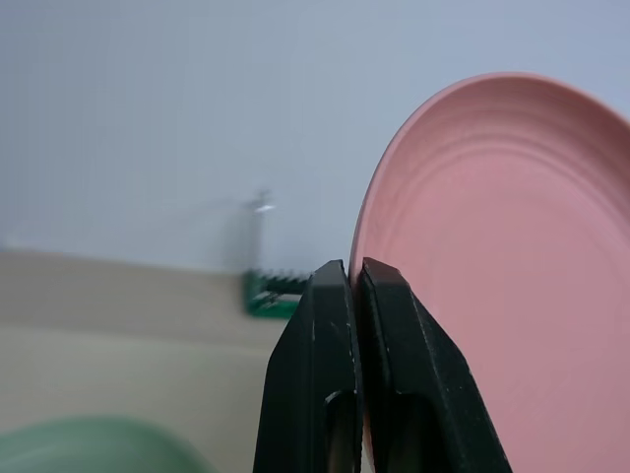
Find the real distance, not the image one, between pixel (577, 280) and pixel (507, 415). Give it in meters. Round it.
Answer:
0.07 m
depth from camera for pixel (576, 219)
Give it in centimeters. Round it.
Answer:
16 cm
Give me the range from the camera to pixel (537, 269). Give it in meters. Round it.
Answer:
0.15 m
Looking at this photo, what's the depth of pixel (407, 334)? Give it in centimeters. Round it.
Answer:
7 cm
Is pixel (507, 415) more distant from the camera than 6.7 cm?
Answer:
yes
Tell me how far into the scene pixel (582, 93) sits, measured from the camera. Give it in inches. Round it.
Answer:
6 in
